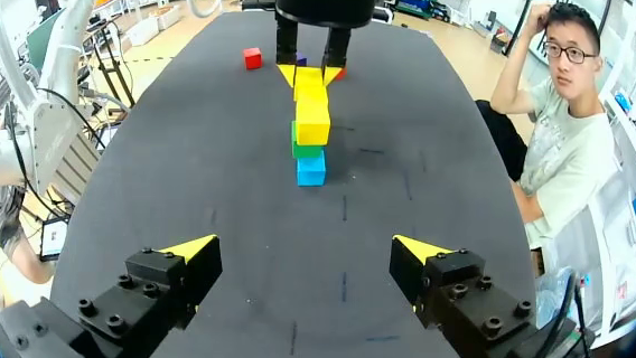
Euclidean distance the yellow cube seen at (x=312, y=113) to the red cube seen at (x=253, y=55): 25.9cm
